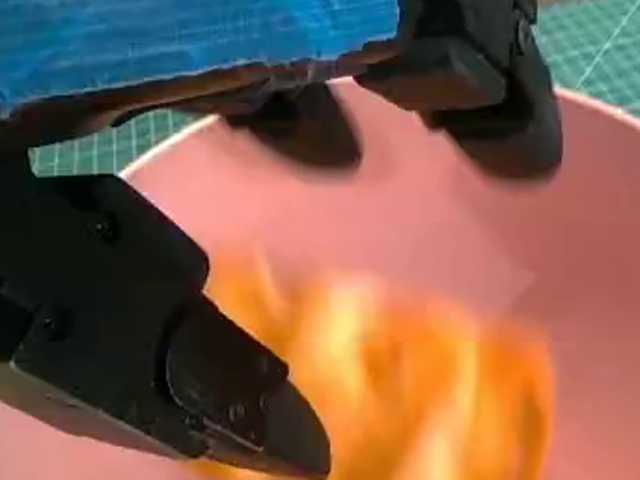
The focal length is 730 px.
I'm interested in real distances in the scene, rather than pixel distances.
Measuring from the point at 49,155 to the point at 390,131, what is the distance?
0.712 feet

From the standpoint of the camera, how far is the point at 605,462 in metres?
0.22

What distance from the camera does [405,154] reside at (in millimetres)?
255

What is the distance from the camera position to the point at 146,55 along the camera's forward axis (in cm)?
6.1

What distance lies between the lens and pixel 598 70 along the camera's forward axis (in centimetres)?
36.4

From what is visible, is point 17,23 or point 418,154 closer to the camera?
point 17,23

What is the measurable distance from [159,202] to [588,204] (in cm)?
13.5

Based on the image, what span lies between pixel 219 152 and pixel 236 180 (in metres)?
0.01

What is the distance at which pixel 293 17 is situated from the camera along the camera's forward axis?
0.230 feet

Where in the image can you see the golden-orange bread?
(400,404)

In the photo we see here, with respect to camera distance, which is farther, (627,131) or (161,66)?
(627,131)

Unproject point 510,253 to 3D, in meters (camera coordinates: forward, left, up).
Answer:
(0.258, -0.068, -0.005)

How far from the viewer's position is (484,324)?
262 mm

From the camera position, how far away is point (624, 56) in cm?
36.9

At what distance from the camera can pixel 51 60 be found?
2.25 inches

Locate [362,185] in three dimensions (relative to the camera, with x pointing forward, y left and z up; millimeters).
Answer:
(261, -16, 20)

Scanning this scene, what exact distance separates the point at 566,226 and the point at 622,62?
172 mm
